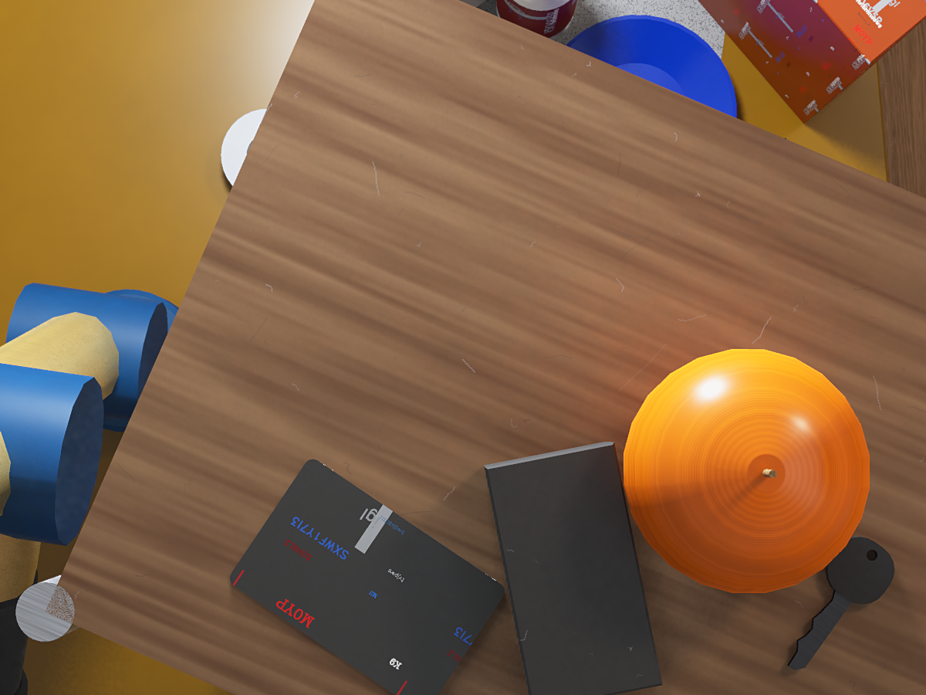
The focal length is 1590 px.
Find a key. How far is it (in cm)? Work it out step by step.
Pixel: (847, 588)
Opposite edges: (796, 647), (882, 547)
Span in pixels = sqrt((882 - 796)^2 + (647 - 547)^2) = 132 px
Real span ≈ 4.7 cm
Depth = focal length * real span / span in pixels = 1590 * 4.7 / 132 = 56.6 cm
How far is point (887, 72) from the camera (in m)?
2.09
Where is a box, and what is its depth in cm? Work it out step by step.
Pixel: (572, 572)
Opposite edges: (508, 587), (637, 562)
Span in pixels = sqrt((637 - 508)^2 + (587 - 562)^2) = 131 px
Real span ≈ 4.5 cm
Depth = focal length * real span / span in pixels = 1590 * 4.5 / 131 = 54.6 cm
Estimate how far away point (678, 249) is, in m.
0.58
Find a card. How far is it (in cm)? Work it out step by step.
Pixel: (366, 583)
Opposite edges: (268, 518), (465, 651)
Span in pixels = sqrt((465 - 268)^2 + (651 - 518)^2) = 238 px
Real span ≈ 8.6 cm
Depth = focal length * real span / span in pixels = 1590 * 8.6 / 238 = 57.5 cm
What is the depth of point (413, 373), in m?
0.58
